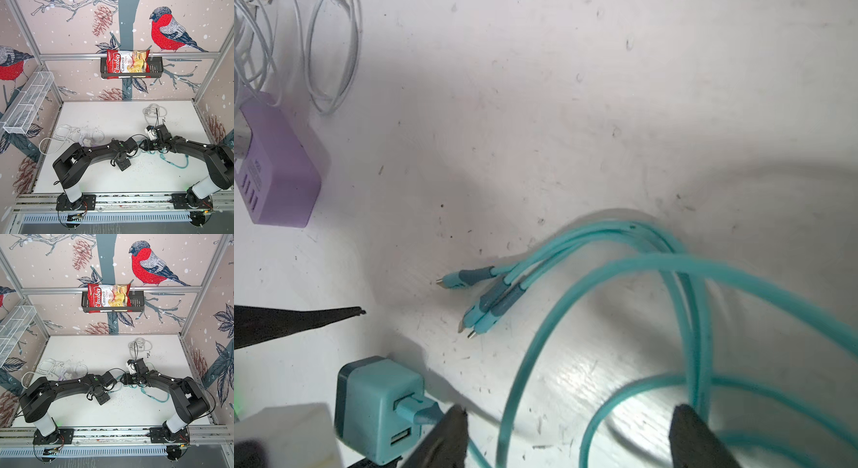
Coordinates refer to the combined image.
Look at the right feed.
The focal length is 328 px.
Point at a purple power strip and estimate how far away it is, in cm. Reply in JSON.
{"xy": [277, 175], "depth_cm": 24.1}
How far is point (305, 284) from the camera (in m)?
0.272
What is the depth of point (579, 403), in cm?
14.0
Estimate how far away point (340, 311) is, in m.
0.190
